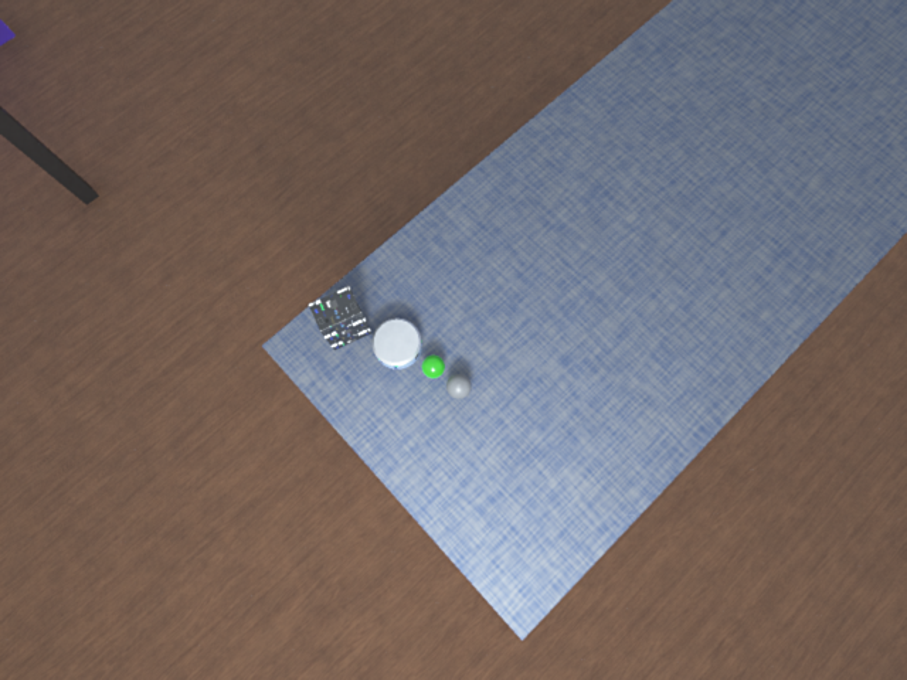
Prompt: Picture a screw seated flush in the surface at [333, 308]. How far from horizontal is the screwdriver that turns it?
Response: approx. 90°

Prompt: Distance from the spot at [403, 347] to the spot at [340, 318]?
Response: approx. 5 inches

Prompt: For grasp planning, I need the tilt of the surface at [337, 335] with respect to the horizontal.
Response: approx. 90°

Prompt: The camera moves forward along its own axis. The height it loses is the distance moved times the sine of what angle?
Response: approx. 74°

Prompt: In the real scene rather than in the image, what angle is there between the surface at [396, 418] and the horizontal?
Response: approx. 0°

